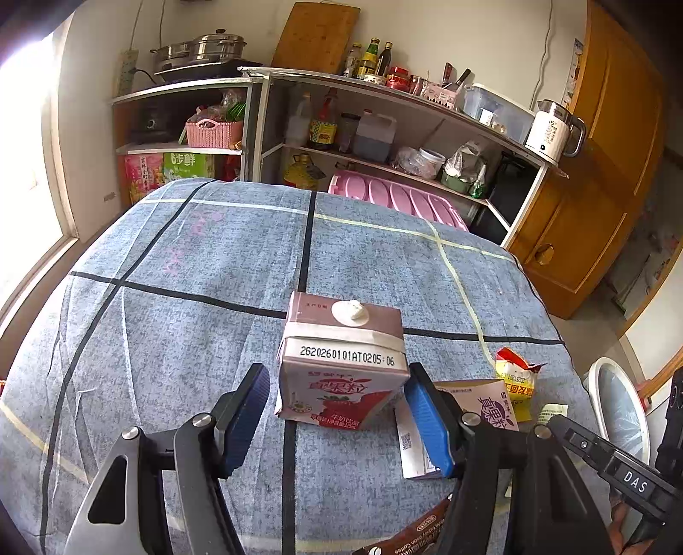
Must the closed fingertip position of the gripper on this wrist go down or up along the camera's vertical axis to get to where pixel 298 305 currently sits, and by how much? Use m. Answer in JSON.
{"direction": "up", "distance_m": 0.032}

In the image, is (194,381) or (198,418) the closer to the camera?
(198,418)

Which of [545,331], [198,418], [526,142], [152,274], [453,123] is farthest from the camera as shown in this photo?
[453,123]

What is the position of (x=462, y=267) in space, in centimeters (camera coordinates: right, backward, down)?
(15.3, -29.8, -3.8)

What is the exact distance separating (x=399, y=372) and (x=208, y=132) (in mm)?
963

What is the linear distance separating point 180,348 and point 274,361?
2.61 inches

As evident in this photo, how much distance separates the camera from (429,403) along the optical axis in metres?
0.084

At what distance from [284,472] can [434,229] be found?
34.0cm

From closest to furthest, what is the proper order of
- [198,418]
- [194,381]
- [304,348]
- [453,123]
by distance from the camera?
[198,418] → [304,348] → [194,381] → [453,123]

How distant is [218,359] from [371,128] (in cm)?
107.8

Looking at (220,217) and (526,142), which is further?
(526,142)

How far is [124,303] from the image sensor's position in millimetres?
158

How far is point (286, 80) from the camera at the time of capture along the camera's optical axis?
746mm

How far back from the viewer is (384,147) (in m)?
0.961

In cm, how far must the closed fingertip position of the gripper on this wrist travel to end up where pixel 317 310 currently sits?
4.0

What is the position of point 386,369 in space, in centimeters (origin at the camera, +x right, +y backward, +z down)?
(1.8, -9.5, 2.6)

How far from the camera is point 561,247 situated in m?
0.946

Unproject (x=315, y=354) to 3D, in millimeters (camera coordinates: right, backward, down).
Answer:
(-8, -93, 20)

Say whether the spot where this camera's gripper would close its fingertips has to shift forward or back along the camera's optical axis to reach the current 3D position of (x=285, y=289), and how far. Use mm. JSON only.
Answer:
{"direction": "forward", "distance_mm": 82}

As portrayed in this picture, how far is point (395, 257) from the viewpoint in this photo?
281mm

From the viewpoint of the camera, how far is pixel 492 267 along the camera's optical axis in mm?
315

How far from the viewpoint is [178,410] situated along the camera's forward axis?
12.3cm

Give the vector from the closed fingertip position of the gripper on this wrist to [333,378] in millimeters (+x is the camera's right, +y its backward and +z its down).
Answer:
(-2, 33, -4)

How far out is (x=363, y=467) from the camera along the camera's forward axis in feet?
0.418

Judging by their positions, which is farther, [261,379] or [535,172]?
[535,172]

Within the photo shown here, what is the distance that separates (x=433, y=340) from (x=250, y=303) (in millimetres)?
150
